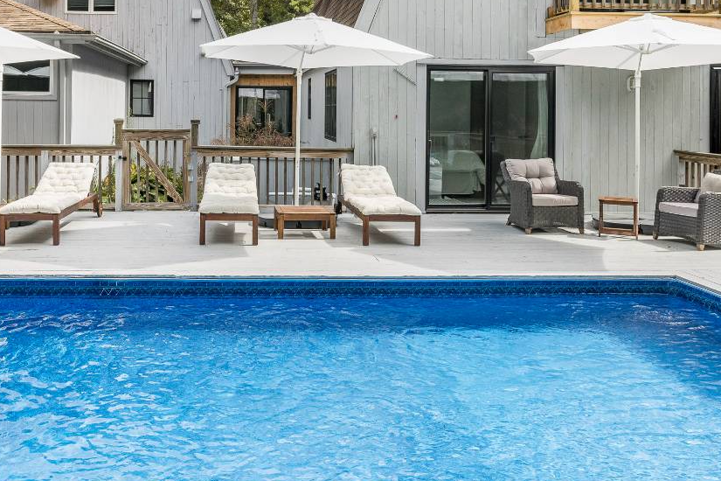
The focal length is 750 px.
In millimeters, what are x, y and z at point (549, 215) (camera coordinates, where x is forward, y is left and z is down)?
(9387, -2224, -362)

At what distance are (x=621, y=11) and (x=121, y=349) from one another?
8153mm

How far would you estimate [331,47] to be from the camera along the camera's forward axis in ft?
27.9

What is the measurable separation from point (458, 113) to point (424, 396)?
21.4 ft

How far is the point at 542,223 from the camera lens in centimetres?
946

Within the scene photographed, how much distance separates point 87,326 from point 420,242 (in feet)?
12.6

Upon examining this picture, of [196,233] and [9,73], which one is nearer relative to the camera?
[196,233]

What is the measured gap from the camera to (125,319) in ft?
20.3

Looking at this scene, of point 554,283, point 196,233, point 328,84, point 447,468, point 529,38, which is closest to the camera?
point 447,468

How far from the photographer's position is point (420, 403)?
4.93m

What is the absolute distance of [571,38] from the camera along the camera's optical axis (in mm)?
9490

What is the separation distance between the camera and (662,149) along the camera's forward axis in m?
11.4

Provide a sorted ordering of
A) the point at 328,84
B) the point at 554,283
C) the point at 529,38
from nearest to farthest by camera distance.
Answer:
the point at 554,283 → the point at 529,38 → the point at 328,84

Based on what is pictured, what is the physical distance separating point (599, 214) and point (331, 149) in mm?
3747

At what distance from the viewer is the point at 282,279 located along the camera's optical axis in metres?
6.74

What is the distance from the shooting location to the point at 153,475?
154 inches

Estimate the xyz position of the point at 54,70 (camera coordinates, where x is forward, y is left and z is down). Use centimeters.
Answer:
(1185, 517, -285)

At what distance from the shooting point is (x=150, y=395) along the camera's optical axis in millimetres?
4810

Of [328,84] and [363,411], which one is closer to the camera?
[363,411]

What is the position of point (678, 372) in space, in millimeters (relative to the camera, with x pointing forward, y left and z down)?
(5601, -2130, 846)

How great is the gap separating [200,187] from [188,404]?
6397 mm

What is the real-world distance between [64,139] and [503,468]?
10.1m

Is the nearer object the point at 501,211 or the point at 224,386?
the point at 224,386
